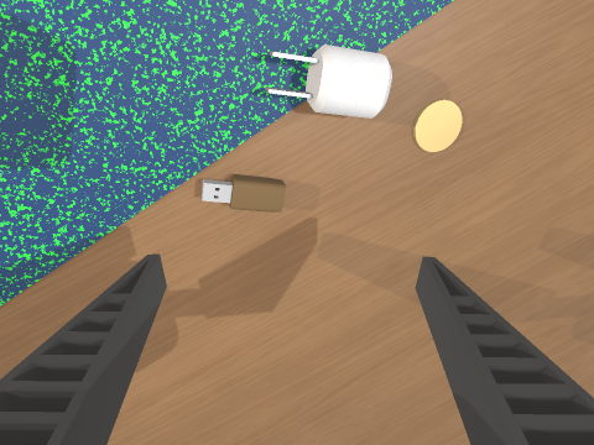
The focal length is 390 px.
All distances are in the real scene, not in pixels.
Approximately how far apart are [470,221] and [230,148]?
0.461ft

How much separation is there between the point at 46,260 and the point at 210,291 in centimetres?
7.2

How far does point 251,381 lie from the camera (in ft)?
0.75

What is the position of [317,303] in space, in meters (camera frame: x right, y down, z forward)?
(0.011, 0.045, 0.215)

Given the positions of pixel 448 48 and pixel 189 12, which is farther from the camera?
pixel 448 48

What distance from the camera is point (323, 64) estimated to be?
0.14 m

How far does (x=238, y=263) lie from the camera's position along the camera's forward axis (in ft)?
0.63

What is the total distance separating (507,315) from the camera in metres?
0.27

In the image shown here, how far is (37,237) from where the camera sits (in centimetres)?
15.9

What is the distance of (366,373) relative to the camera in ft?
0.83

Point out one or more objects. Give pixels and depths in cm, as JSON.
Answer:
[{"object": "plug", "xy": [246, 193], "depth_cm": 16.3}, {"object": "coin", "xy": [437, 125], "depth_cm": 18.3}]

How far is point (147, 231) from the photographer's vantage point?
171mm

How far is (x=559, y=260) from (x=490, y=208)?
0.08 meters

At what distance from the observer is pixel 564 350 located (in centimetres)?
30.3

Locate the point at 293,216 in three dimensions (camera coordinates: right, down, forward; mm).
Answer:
(-2, -3, 187)

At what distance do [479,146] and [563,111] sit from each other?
49 mm
